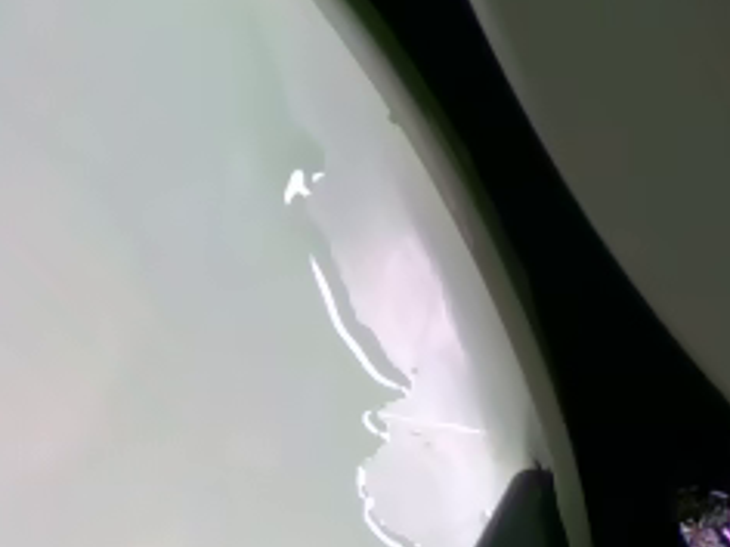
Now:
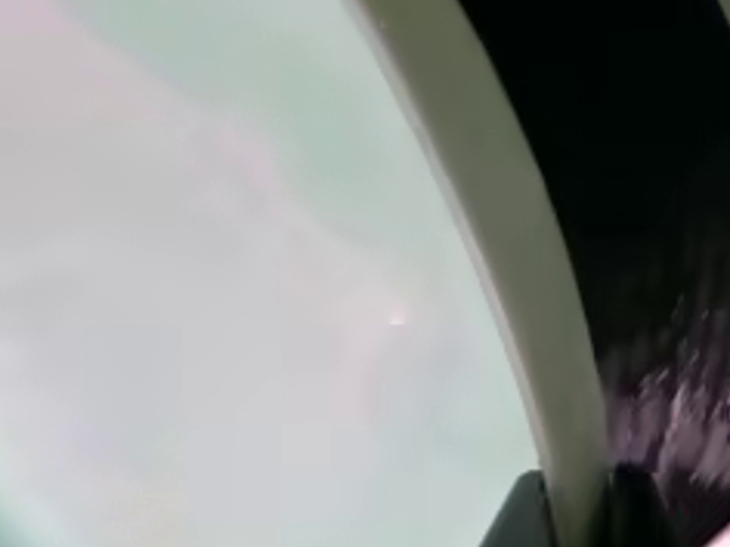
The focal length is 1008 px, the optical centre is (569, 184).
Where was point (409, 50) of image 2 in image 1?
moved
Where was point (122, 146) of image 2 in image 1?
out of view
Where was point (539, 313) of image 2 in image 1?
moved
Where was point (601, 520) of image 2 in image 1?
on the gripper
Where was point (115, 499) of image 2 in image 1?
out of view
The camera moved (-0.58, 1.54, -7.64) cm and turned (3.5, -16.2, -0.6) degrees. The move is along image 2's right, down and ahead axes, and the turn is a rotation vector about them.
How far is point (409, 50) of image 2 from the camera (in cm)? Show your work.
Match in image 1: it moved, so can't triangulate
Estimated depth ~ 8.8 cm
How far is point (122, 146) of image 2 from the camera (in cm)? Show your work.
Match in image 1: out of view, so can't triangulate
Estimated depth ~ 12.0 cm
